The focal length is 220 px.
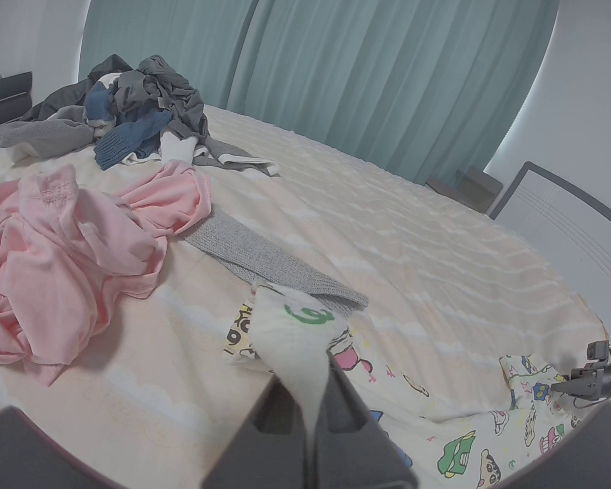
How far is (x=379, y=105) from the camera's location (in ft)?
3.431

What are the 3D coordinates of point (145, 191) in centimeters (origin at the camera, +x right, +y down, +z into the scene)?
(-16.3, -5.3, 18.5)

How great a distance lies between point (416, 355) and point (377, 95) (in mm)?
1283

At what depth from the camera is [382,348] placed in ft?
0.655

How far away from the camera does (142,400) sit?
0.103 metres

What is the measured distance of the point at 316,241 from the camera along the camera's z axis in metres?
0.306

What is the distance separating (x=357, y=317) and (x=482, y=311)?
291mm

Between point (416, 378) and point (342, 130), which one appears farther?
point (342, 130)

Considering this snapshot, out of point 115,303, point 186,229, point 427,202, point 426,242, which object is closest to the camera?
point 115,303

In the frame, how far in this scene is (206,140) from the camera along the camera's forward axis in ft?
1.354

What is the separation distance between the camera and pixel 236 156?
1.342 ft

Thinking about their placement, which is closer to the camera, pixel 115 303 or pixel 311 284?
pixel 115 303

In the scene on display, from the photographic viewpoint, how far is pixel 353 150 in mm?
1221

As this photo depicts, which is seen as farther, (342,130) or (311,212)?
(342,130)

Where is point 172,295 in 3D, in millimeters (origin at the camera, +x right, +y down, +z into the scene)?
(-117, 46, 170)

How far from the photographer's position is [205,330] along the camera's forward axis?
159mm

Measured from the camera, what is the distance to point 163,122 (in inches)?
12.68

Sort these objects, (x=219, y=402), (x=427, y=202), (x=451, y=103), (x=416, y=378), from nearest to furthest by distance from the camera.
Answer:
(x=219, y=402), (x=416, y=378), (x=427, y=202), (x=451, y=103)

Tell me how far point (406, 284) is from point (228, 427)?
0.912ft

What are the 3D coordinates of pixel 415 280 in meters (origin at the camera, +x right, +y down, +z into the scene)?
(0.170, 0.056, 0.310)

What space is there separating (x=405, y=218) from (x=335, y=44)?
105.9 cm

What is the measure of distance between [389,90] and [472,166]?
33.79 inches

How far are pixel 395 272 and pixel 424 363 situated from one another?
0.474 ft
